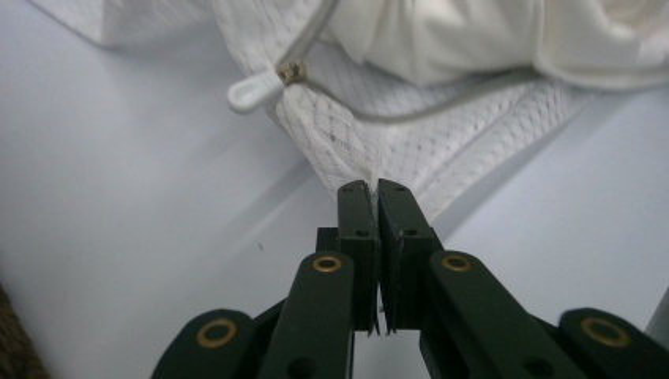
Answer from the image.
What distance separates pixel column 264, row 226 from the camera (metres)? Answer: 0.138
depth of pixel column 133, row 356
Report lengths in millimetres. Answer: 117
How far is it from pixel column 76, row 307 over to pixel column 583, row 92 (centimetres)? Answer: 24.6
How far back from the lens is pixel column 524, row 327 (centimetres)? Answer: 5.3
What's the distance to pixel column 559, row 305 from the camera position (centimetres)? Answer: 12.9
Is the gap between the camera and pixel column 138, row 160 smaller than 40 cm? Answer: Yes.
